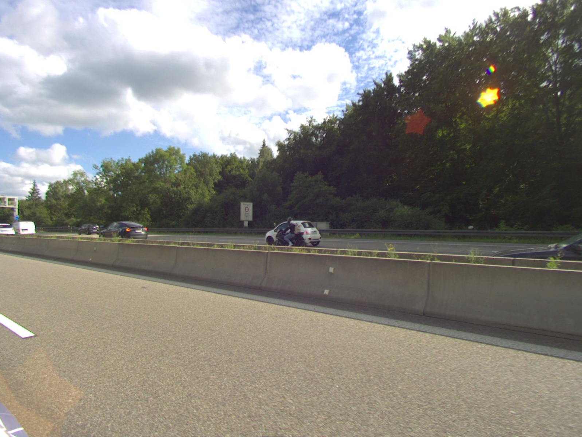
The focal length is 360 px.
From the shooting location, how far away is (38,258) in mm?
15888

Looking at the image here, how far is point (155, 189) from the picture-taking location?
59713 millimetres

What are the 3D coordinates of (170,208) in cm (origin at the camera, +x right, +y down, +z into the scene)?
(-1855, -157, 5494)

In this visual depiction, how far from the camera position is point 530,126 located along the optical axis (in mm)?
28333

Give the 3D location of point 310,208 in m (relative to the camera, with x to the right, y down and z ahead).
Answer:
(2.12, -1.11, 40.37)

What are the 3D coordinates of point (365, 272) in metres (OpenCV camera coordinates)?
(1.31, 0.93, 6.48)

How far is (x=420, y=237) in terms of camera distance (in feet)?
90.6

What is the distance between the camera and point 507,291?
203 inches

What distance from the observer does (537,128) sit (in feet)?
98.3

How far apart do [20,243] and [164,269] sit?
14366 mm

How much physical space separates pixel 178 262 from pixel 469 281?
740cm

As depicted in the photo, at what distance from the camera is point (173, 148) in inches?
2469

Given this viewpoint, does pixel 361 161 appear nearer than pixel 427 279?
No

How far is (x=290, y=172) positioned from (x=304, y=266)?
46.3m

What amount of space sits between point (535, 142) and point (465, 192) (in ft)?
31.6

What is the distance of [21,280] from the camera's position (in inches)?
374

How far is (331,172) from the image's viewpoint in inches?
2042

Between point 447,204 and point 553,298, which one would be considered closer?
point 553,298

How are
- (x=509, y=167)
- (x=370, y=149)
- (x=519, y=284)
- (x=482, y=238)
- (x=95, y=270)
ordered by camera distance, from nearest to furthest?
(x=519, y=284) → (x=95, y=270) → (x=482, y=238) → (x=509, y=167) → (x=370, y=149)

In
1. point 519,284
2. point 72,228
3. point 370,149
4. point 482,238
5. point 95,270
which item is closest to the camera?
point 519,284

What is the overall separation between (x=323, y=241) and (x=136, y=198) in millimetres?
56641

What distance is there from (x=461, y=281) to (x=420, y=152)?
38.0 m

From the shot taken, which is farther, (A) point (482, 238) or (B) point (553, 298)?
(A) point (482, 238)
